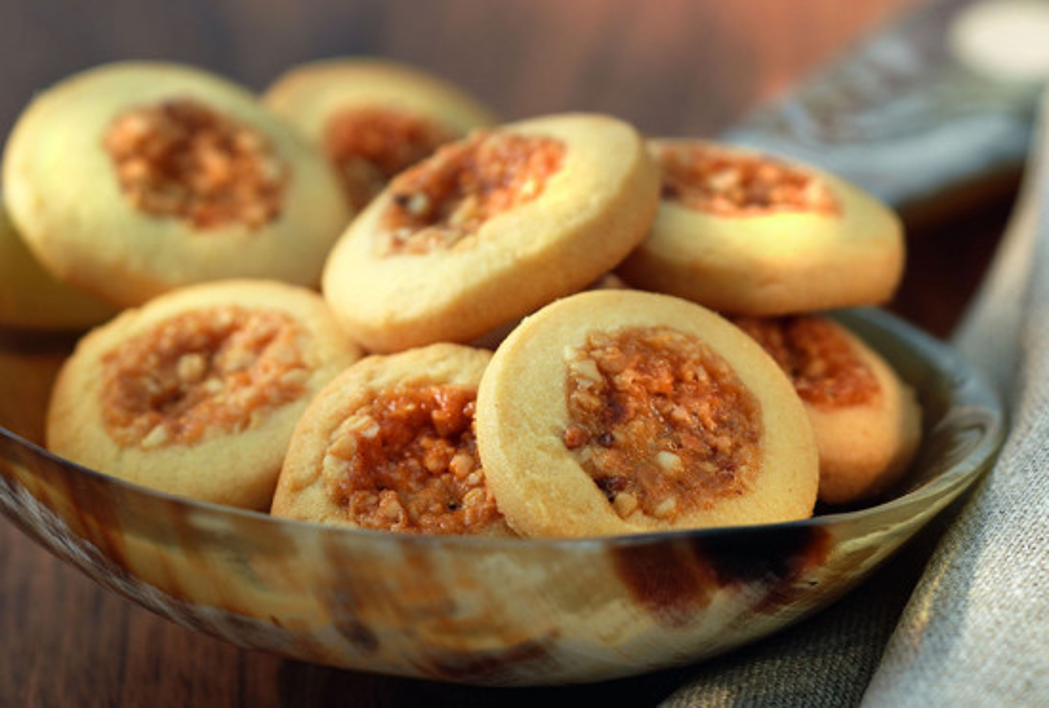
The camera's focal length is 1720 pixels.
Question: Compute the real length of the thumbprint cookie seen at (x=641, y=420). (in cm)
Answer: ~5.3 centimeters

